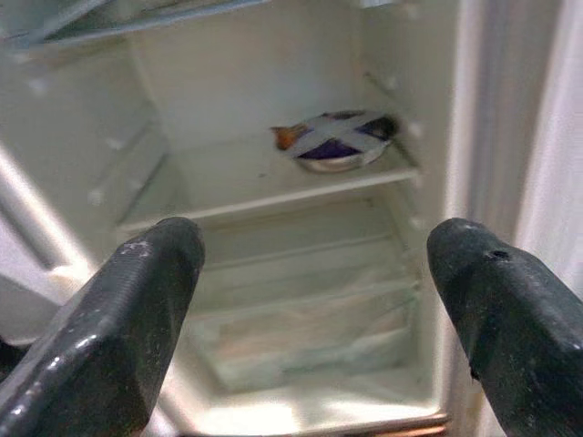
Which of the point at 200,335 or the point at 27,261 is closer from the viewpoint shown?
the point at 27,261

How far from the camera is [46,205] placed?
352 millimetres

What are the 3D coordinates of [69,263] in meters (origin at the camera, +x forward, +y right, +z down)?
(0.377, -0.233, 0.049)

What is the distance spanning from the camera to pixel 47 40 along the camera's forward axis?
35.1cm

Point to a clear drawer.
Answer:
(301, 318)

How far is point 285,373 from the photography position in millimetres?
651

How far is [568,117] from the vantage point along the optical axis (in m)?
0.226

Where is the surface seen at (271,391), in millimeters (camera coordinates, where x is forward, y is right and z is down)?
(661, -45, 317)

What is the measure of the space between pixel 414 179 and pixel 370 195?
262 millimetres

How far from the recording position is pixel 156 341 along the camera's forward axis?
7.1cm

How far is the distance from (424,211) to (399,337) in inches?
10.62

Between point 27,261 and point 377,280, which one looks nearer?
point 27,261

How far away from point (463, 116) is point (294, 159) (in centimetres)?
20.7

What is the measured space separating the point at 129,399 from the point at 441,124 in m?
0.350

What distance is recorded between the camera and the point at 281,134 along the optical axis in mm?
506

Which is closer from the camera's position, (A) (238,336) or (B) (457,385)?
(B) (457,385)

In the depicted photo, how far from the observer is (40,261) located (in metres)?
0.366

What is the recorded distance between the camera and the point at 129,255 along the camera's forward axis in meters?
0.072
